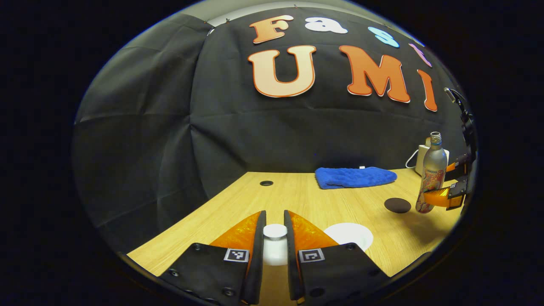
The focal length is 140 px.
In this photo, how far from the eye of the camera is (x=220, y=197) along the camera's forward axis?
418mm

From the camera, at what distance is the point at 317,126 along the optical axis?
21.12 inches

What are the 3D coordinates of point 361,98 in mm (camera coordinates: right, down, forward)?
(374, -269, 433)

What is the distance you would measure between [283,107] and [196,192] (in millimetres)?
634

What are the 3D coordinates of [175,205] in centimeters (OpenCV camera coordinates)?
(-42.5, 25.2, 44.2)

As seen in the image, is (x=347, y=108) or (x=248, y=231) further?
(x=347, y=108)

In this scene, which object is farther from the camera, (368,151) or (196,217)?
(368,151)

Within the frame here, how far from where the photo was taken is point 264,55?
47.3 cm

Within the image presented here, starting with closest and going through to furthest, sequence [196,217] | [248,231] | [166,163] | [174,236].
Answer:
1. [248,231]
2. [174,236]
3. [196,217]
4. [166,163]

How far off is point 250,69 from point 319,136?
1.541 ft

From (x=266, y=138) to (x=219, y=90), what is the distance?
1.174ft

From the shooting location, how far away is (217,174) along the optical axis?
67.5 cm

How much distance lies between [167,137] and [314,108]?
0.626 metres

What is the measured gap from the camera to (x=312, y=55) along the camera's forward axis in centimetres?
41.7

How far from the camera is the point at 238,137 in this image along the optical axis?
0.622 metres

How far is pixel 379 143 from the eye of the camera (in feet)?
1.567

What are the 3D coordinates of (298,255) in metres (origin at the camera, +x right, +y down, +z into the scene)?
(0.015, 0.069, 0.060)

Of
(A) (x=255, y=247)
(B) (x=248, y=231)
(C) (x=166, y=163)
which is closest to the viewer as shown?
(A) (x=255, y=247)

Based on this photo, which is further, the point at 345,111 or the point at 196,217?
the point at 345,111

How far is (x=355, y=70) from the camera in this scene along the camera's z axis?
38.1cm

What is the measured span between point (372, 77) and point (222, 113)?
70.9cm

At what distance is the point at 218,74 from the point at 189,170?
0.560 m

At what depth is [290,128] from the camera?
22.47 inches
